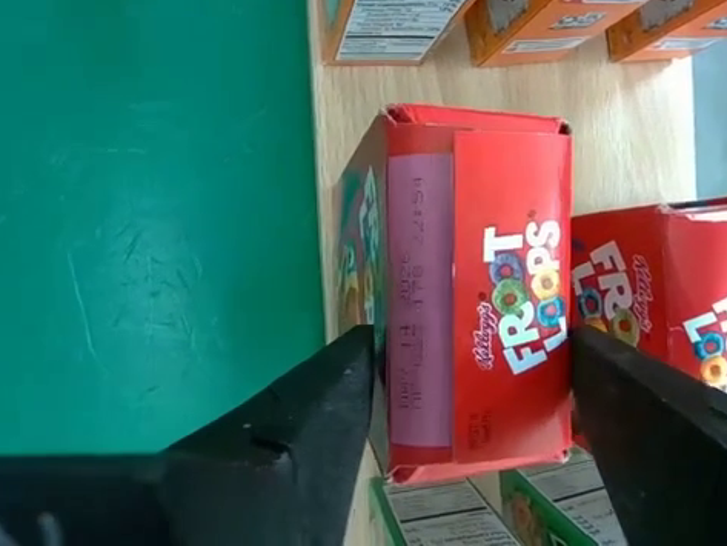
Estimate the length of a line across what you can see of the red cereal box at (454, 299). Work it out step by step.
True span ~ 6.9 cm
Edges: (454, 109), (454, 477)
Span in pixels = 477 - 109 = 368 px
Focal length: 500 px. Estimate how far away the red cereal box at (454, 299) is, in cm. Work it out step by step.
Distance = focal length * true span / span in pixels = 500 * 6.9 / 368 = 9.4 cm
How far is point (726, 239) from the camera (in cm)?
11.5
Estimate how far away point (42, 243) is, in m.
0.214
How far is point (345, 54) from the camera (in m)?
0.191
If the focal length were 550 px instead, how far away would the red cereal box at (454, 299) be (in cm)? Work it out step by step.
Distance = focal length * true span / span in pixels = 550 * 6.9 / 368 = 10.3 cm
